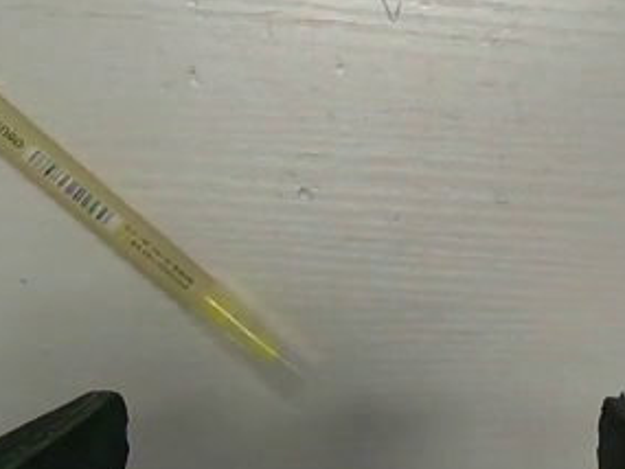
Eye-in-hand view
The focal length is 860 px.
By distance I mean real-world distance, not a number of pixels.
how far apart pixel [154, 435] and pixel [253, 145]
A rough figure will do. Answer in a sentence. A string stretched from pixel [154, 435] to pixel [253, 145] would measure 9 centimeters.
Pixel [154, 435] — depth? A rough figure will do. Answer in a sentence. In this image, the depth of pixel [154, 435] is roughly 25 centimeters.
depth from camera for pixel [516, 384]
A rough figure will do. Answer in a sentence. Pixel [516, 384] appears at a camera distance of 25 centimeters.
Distance of pixel [347, 136] from the lens? A rough figure will do. Answer in a sentence. Looking through the camera, pixel [347, 136] is about 23 centimeters away.
What's the distance to pixel [623, 189] from the camera position? A rough figure will do. Answer in a sentence. The z-distance from the camera to pixel [623, 189] is 24 centimeters.
How far is pixel [516, 384] from pixel [316, 437]? A rough figure will do. Answer in a sentence. Going straight from pixel [516, 384] to pixel [316, 437] covers 6 centimeters.
